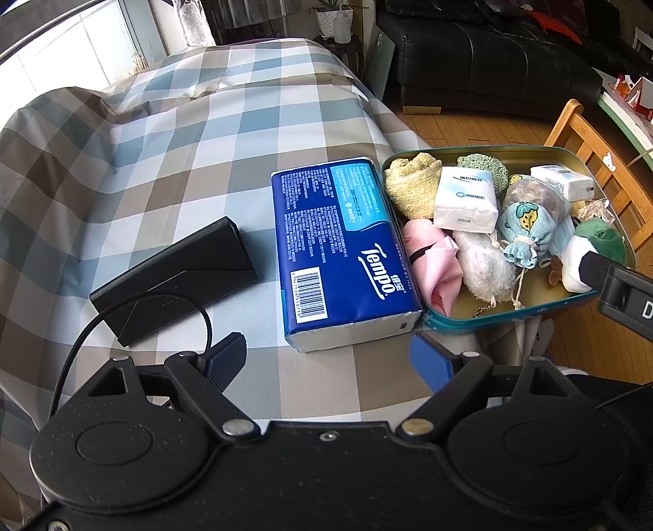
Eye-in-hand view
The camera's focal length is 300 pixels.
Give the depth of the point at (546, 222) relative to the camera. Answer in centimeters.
19.6 cm.
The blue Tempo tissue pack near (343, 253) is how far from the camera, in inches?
8.4 in.
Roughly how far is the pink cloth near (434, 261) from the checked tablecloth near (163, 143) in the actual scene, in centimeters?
44.4 cm.
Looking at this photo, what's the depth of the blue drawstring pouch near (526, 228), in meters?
0.207 m.
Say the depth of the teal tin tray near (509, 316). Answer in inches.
8.2 in.
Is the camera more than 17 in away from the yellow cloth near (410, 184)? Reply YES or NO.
NO.
